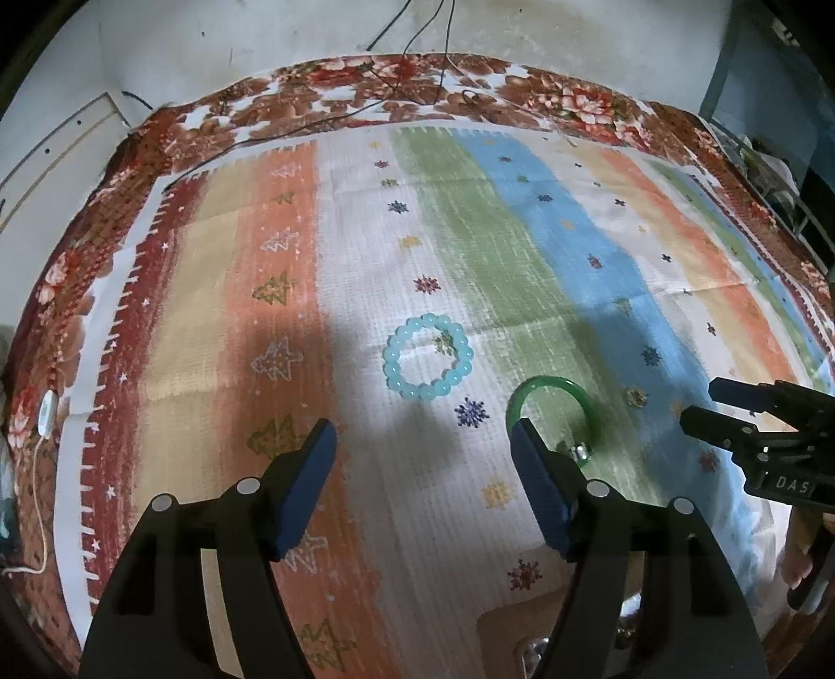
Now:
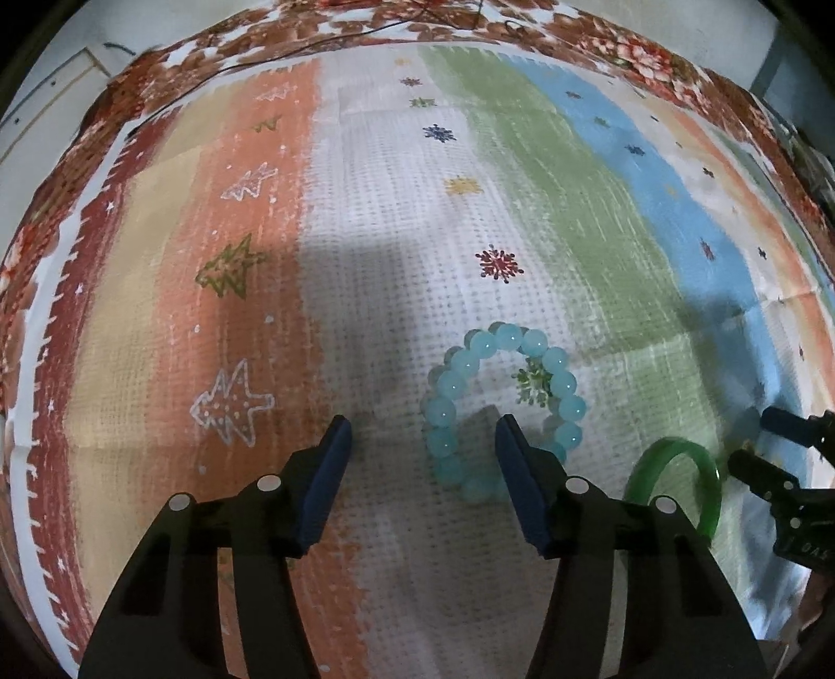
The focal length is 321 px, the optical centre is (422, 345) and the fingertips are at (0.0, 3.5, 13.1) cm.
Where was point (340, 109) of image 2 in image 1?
[333, 189]
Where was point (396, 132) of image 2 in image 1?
[369, 207]
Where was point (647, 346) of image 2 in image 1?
[523, 324]
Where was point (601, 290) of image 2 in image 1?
[492, 294]
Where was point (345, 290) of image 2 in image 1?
[341, 298]
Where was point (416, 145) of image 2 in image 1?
[381, 216]
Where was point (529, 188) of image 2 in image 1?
[452, 239]
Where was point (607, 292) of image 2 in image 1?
[497, 295]
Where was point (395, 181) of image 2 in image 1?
[368, 240]
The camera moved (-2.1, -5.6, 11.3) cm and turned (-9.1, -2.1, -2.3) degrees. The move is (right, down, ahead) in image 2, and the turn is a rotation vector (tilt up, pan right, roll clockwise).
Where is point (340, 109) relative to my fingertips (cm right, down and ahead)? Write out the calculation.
Match in image 1: (333, 189)
Lens distortion: too large to triangulate
Depth: about 20.0 cm
Right of the camera: about -6.6 cm
Down from the camera: about -18.8 cm
Offset = (right, down, depth) - fingertips = (-6.6, -18.8, 20.0) - (0.0, 3.5, 13.1) = (-6.6, -22.3, 6.9) cm
Would closing now pinch that exact spot? no
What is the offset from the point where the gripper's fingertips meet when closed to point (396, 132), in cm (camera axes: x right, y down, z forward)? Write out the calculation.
Match in image 1: (369, 207)
Lens distortion: too large to triangulate
Depth: about 18.7 cm
Right of the camera: about -1.8 cm
Down from the camera: about -14.7 cm
Offset = (right, down, depth) - fingertips = (-1.8, -14.7, 18.7) - (0.0, 3.5, 13.1) = (-1.8, -18.2, 5.6) cm
Would closing now pinch that exact spot? no
